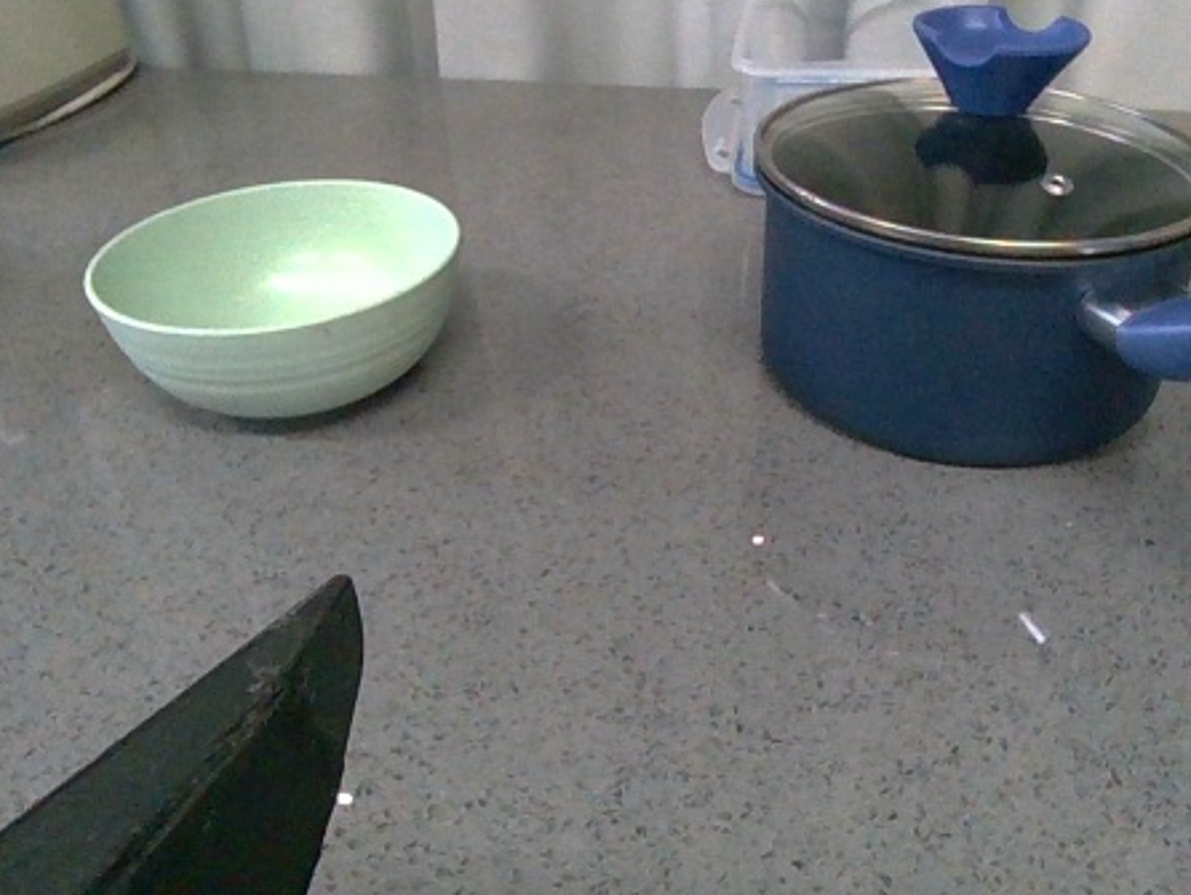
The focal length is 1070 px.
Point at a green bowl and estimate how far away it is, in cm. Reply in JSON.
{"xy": [276, 292], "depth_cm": 46.3}
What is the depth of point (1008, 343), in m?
0.35
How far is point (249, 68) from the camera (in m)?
0.82
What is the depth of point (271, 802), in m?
0.08
